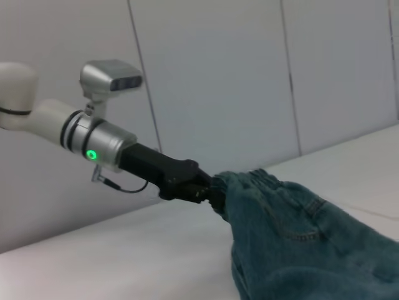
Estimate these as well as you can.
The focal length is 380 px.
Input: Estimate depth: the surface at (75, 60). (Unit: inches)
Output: I'd say 30.0 inches.
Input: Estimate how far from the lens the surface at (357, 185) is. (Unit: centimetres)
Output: That's 73.8 centimetres.
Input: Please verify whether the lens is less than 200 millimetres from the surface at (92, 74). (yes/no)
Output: no
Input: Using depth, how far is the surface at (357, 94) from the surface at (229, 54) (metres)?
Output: I'd say 0.418 metres.
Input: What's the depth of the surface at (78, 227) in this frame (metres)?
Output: Maybe 0.824 metres.
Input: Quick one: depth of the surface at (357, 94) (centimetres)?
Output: Roughly 107.0 centimetres.
